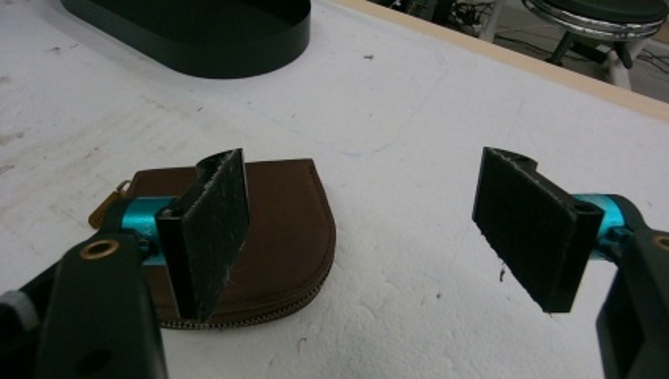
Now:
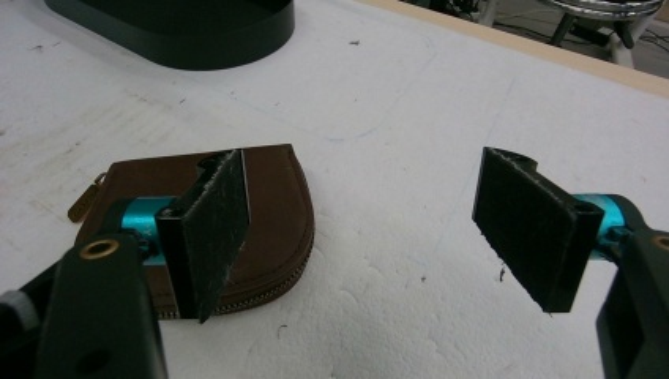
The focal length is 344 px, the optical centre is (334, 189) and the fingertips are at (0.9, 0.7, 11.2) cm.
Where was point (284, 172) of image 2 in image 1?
[306, 188]
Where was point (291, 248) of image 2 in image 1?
[313, 263]
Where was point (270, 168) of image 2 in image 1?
[292, 183]
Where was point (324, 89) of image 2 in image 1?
[339, 102]
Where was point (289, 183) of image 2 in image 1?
[311, 199]
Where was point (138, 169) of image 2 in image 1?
[162, 179]
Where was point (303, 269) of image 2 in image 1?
[323, 283]
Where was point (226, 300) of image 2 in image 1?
[249, 314]
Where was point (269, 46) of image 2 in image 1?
[284, 57]
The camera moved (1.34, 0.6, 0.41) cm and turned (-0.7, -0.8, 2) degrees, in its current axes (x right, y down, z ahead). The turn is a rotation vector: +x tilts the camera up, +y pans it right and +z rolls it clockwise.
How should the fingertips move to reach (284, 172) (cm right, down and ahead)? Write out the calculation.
Same point in image 1: (306, 188)
Lens distortion: small
Without the rotation = (306, 188) rotated by (0.7, 0.8, -2) degrees = (311, 185)
Disparity in x = 311 - 284 = 27 px
Pixels from centre = 311 - 334 = -23 px
Depth = (focal length * move right - pixels from centre * move ahead) / disparity = (344 * 1.34 - (-23) * 0.41) / 27 = (460.96 - (-9.43)) / 27 = 470.39 / 27 = 17.4 cm
Right of the camera = (x - centre x) * depth / focal length = (284 - 334) * 17.4 / 344 = -2.5 cm
Down from the camera = (y - centre y) * depth / focal length = (172 - 189) * 17.4 / 344 = -0.9 cm
From the fingertips = (right, down, depth) - fingertips = (-2.5, -0.9, 17.4) - (0.9, 0.7, 11.2) = (-3.4, -1.6, 6.2) cm
Would closing now pinch that exact spot? no
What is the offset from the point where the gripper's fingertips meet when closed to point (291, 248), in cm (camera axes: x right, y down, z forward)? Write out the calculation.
Same point in image 1: (313, 263)
Lens distortion: small
Without the rotation = (313, 263) rotated by (0.7, 0.8, -2) degrees = (320, 259)
Disparity in x = 320 - 291 = 29 px
Pixels from centre = 320 - 334 = -14 px
Depth = (focal length * move right - pixels from centre * move ahead) / disparity = (344 * 1.34 - (-14) * 0.41) / 29 = (460.96 - (-5.74)) / 29 = 466.7 / 29 = 16.1 cm
Right of the camera = (x - centre x) * depth / focal length = (291 - 334) * 16.1 / 344 = -2.0 cm
Down from the camera = (y - centre y) * depth / focal length = (248 - 189) * 16.1 / 344 = 2.8 cm
From the fingertips = (right, down, depth) - fingertips = (-2.0, 2.8, 16.1) - (0.9, 0.7, 11.2) = (-2.9, 2.1, 4.9) cm
Would closing now pinch that exact spot? no
